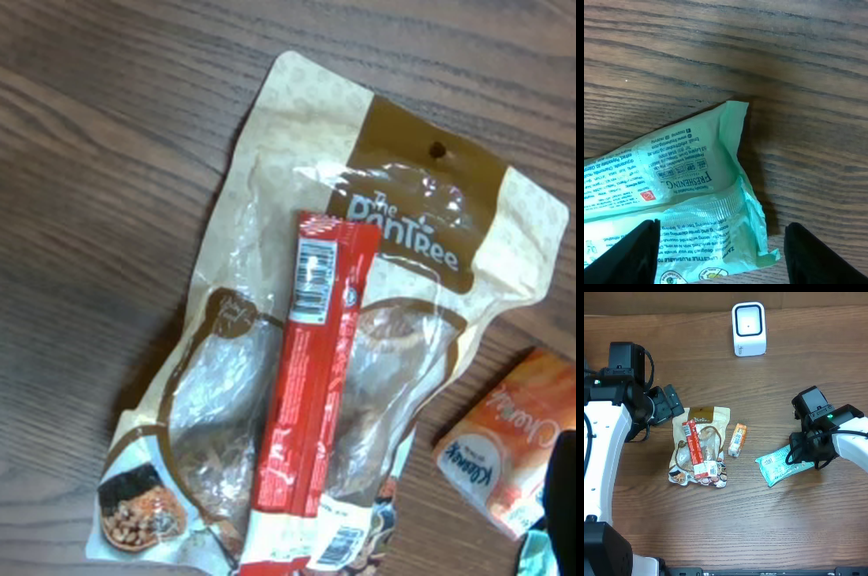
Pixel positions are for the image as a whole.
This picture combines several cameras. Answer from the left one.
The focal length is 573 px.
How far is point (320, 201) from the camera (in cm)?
22.8
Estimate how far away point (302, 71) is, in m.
0.236
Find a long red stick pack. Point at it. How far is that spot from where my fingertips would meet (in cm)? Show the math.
Where the fingertips would meet: pixel (229, 463), depth ~ 9.5 cm
Long red stick pack: pixel (308, 401), depth ~ 23.0 cm
Forward = object depth - fingertip depth = 23.0 - 9.5 = 13.5 cm
Right of the fingertips ~ 3.0 cm
Down from the fingertips ~ 2.3 cm
Total distance = sqrt(forward**2 + right**2 + down**2) = sqrt(13.5**2 + 3.0**2 + 2.3**2) = 14.0 cm
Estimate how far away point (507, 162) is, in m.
0.259
